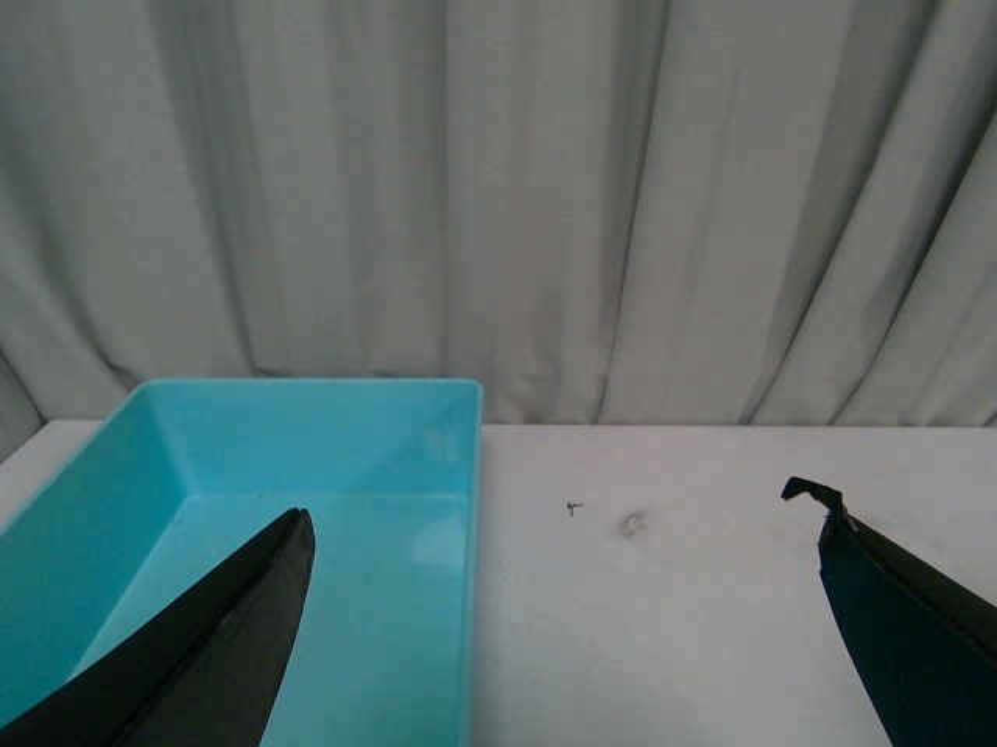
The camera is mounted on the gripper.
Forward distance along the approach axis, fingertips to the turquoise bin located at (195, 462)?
0.301 meters
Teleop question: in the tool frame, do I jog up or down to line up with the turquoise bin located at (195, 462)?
down
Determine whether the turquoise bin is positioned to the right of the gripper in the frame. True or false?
false
